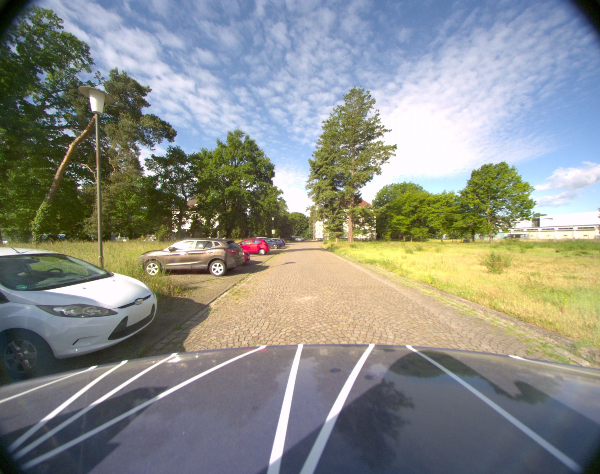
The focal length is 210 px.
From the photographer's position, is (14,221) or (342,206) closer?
(14,221)

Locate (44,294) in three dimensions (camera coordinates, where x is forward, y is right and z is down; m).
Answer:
(2.97, -3.62, 0.78)

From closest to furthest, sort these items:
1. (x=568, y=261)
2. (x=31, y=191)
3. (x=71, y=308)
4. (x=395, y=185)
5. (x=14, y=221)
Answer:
(x=71, y=308) < (x=568, y=261) < (x=14, y=221) < (x=31, y=191) < (x=395, y=185)

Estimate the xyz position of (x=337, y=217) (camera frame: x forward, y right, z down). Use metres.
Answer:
(40.68, 6.94, -4.12)

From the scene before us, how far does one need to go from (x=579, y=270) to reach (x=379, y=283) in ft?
29.4

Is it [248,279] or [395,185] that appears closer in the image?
[248,279]

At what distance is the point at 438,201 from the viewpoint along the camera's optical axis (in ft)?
132

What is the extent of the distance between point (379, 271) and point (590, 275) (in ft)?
24.0

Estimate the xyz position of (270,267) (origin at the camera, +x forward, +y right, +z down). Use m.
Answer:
(11.90, -1.74, 1.60)

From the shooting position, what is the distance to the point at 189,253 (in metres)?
8.65

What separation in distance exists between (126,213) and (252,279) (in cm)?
5353

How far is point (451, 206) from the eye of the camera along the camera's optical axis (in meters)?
39.5

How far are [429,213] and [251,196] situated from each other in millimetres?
37200

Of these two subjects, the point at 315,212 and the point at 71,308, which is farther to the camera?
the point at 315,212

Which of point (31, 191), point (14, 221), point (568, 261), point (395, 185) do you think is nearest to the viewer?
point (568, 261)

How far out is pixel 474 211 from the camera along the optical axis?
30.6m

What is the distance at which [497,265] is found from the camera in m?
8.17

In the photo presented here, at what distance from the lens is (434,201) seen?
40825mm

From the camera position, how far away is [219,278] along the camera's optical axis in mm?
8623

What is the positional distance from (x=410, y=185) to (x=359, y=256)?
54662mm

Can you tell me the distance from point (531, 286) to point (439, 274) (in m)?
2.68

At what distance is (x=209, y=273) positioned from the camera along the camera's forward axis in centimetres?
864

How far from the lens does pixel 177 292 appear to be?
6323 millimetres
